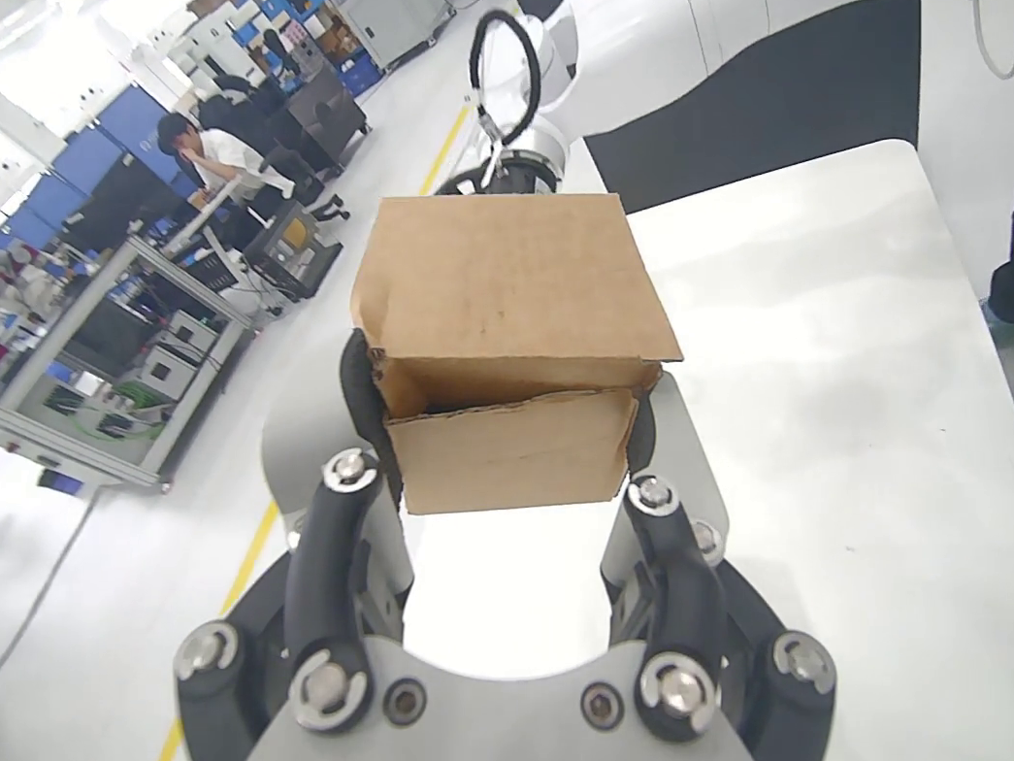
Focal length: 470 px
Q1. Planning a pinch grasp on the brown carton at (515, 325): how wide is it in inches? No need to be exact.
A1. 3 inches.

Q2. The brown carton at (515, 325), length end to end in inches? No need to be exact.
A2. 4 inches.

